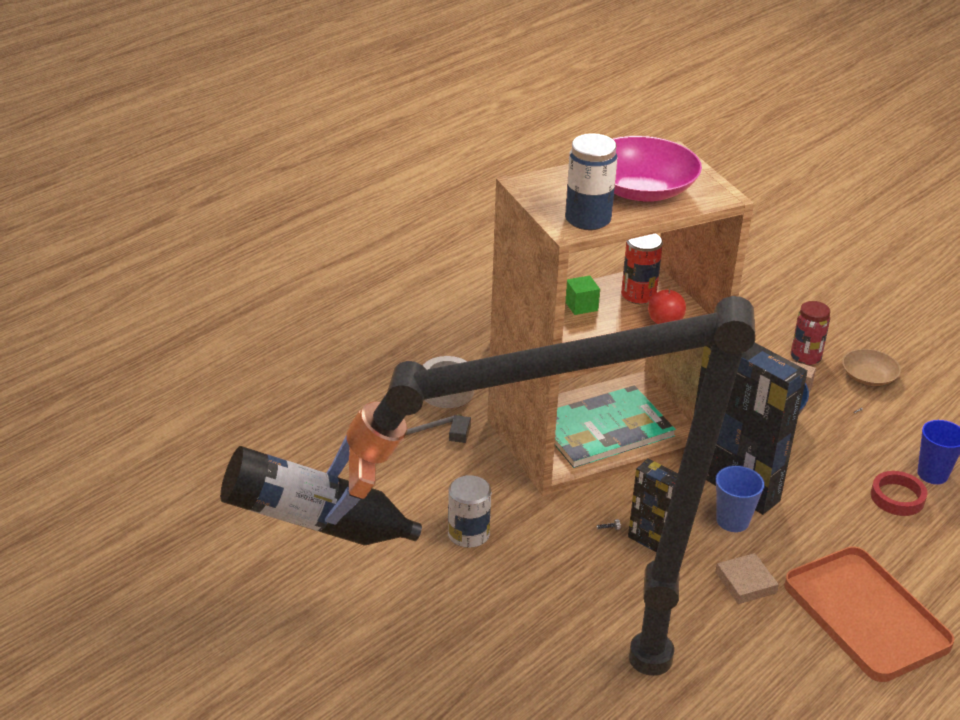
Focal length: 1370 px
distance from camera to the box located at (746, 578) - 7.6 feet
depth of the tray located at (869, 613) - 7.5 feet
closer to camera (the point at (371, 515) vs the book located at (608, 426)) - the point at (371, 515)
the point at (156, 507) z-depth - 8.1 feet
camera range to the point at (232, 406) - 8.9 feet
